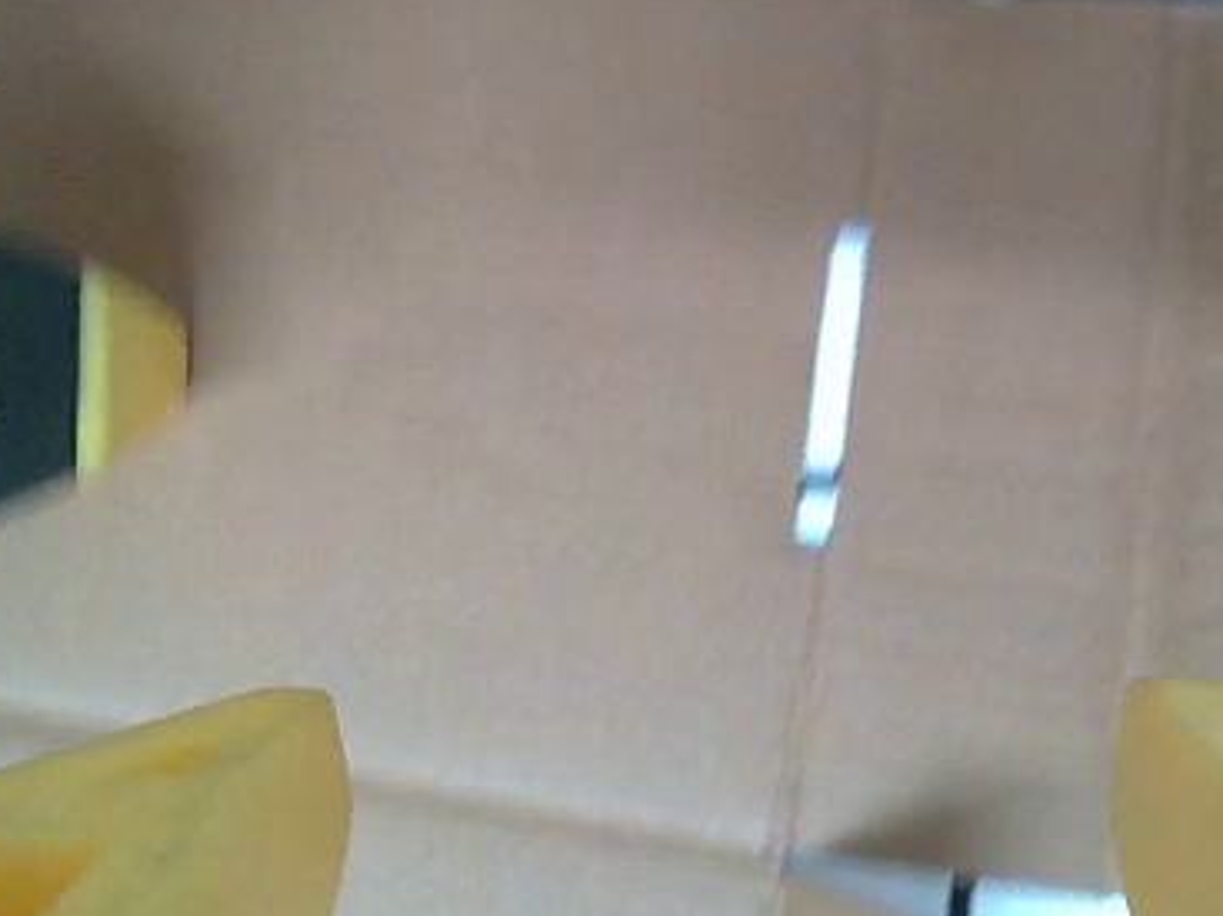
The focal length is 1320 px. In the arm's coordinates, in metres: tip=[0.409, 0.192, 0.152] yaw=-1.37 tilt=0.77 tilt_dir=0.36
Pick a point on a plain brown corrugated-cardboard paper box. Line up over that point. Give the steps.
Plain brown corrugated-cardboard paper box: at (481, 71)
Where the gripper would land: (850, 701)
Offset right in the picture ~ -0.069 m
Offset up in the picture ~ 0.122 m
Picture right, in the arm's axes = (cos(yaw), sin(yaw)) = (cos(-1.37), sin(-1.37)) = (0.199, -0.980)
Picture up, in the arm's axes = (-sin(yaw), cos(yaw)) = (0.980, 0.199)
Move = offset right * picture right + offset up * picture up = -0.069 * (0.199, -0.980) + 0.122 * (0.980, 0.199) = (0.106, 0.092) m
Goal = tip + move = (0.409, 0.192) + (0.106, 0.092) = (0.515, 0.284) m
Distance to move = sqrt(0.106**2 + 0.092**2) = 0.140 m
Lined up before the move (within 0.02 m)? 0.140 >= 0.02, so no
